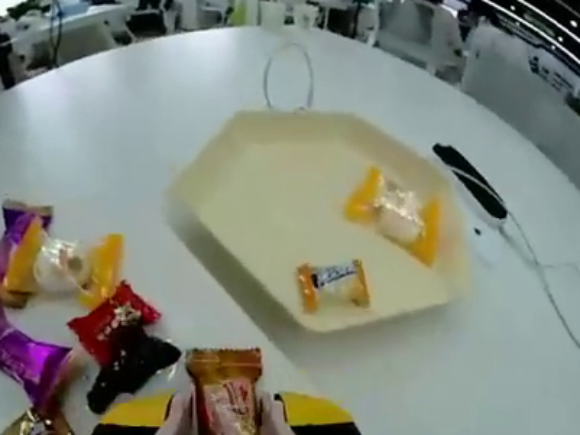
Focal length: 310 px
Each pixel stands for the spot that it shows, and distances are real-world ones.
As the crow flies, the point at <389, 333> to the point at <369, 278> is 4cm.
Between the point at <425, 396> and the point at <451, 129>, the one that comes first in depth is the point at <425, 396>.
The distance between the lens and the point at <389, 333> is 17cm.
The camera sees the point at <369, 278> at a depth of 18cm.
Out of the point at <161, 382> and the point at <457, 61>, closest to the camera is the point at <161, 382>.
